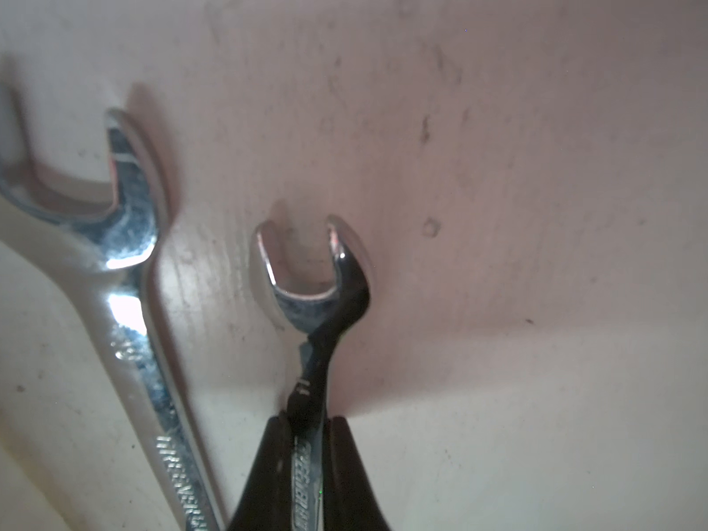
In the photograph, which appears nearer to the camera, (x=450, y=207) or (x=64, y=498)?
(x=450, y=207)

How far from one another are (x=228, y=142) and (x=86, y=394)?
86mm

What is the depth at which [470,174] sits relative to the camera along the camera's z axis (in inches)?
2.86

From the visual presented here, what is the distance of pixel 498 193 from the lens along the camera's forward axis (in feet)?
0.250

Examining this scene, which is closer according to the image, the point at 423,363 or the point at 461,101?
the point at 461,101

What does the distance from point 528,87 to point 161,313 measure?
0.326 ft

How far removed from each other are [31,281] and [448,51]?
0.347 ft

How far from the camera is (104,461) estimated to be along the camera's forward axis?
97mm

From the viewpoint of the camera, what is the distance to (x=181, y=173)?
0.059m

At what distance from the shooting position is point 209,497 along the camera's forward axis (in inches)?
4.28

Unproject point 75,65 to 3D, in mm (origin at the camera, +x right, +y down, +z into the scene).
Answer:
(-51, -34, 48)

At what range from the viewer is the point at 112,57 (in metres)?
0.049

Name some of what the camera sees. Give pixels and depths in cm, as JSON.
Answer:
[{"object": "small wrench", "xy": [309, 294], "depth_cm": 7.6}, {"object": "bigger wrench", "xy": [118, 257], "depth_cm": 6.1}]

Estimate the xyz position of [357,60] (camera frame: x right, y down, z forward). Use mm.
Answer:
(0, -37, 58)

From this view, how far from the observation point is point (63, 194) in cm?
5.6

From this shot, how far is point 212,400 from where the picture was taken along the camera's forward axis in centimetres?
9.2

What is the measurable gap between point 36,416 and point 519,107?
0.156 m

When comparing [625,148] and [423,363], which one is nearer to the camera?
[625,148]
